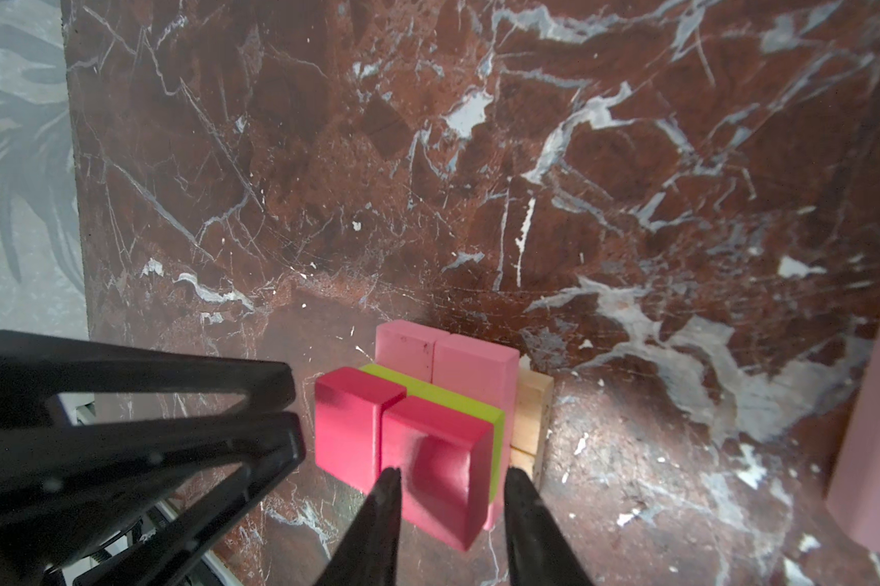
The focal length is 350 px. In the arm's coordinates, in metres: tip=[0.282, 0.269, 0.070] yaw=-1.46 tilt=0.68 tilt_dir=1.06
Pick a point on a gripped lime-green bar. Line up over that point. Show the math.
Gripped lime-green bar: pixel (428, 392)
Where the gripper would land: (444, 484)
Offset right in the picture ≈ -0.021 m
Offset up in the picture ≈ 0.013 m
Picture right, in the arm's axes = (cos(yaw), sin(yaw)) = (cos(-1.46), sin(-1.46)) = (0.111, -0.994)
Picture up, in the arm's axes = (-sin(yaw), cos(yaw)) = (0.994, 0.111)
Move = offset right × picture right + offset up × picture up = -0.021 × (0.111, -0.994) + 0.013 × (0.994, 0.111) = (0.011, 0.022) m
Target = tip + move = (0.282, 0.269) + (0.011, 0.022) = (0.293, 0.291) m
Length of the move = √(0.011² + 0.022²) = 0.025 m
Lined up before the move (within 0.02 m)? 0.025 ≥ 0.02, so no
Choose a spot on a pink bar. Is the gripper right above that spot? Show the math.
Pink bar: pixel (405, 341)
Where the gripper would land: (444, 484)
Offset right in the picture ≈ -0.037 m
Offset up in the picture ≈ 0.027 m
Picture right, in the arm's axes = (cos(yaw), sin(yaw)) = (cos(-1.46), sin(-1.46)) = (0.111, -0.994)
Picture up, in the arm's axes = (-sin(yaw), cos(yaw)) = (0.994, 0.111)
Move = offset right × picture right + offset up × picture up = -0.037 × (0.111, -0.994) + 0.027 × (0.994, 0.111) = (0.023, 0.040) m
Target = tip + move = (0.282, 0.269) + (0.023, 0.040) = (0.305, 0.309) m
Length of the move = √(0.023² + 0.040²) = 0.046 m
Lined up (within 0.02 m)? 0.046 ≥ 0.02, so no
